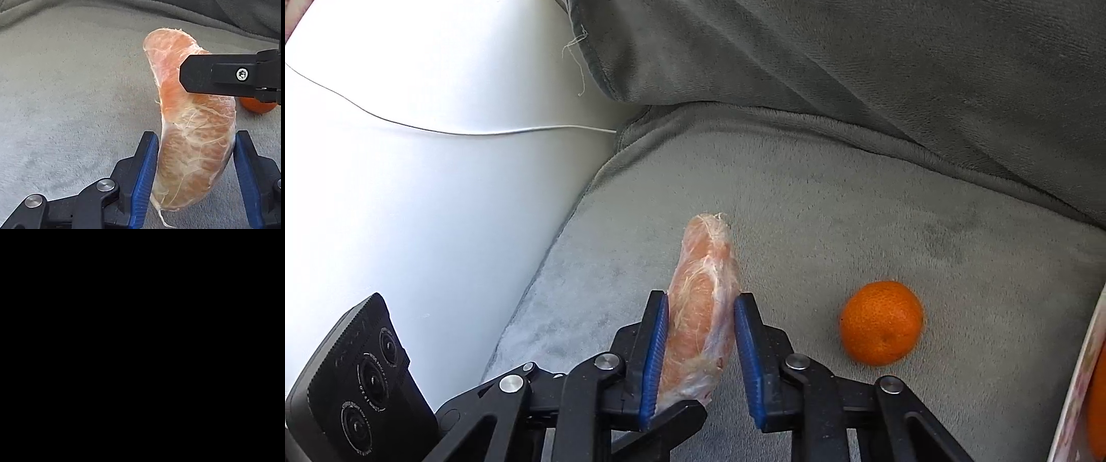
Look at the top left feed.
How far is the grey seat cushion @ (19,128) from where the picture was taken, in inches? It's 6.3 inches away.
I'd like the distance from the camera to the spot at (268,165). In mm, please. Estimated at 86 millimetres.
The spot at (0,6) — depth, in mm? The depth is 216 millimetres.
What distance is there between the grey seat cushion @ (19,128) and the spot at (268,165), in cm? 15.5 centimetres
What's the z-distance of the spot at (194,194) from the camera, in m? Its depth is about 0.110 metres.
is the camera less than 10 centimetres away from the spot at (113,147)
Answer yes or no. No
